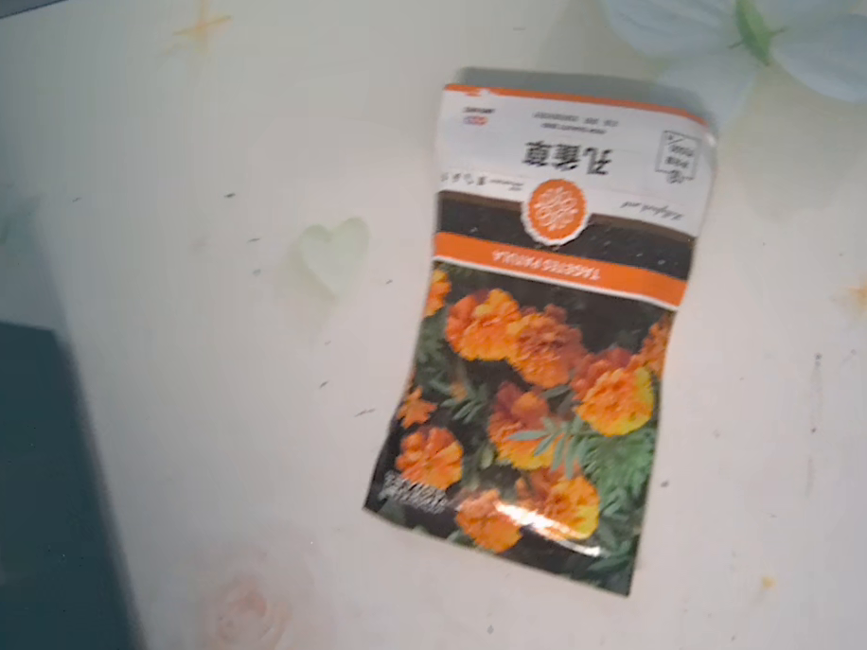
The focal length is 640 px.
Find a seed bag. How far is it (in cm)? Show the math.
Location: (573, 185)
Endpoints: (424, 305), (664, 354)
Apparent span = √((664 − 424)² + (354 − 305)²) = 245 px
Physical span ≈ 9.5 cm
Distance from the camera = focal length × physical span / apparent span = 640 × 9.5 / 245 = 24.8 cm
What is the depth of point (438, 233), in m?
0.267
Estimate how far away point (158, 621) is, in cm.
29.9
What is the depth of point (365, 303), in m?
0.287
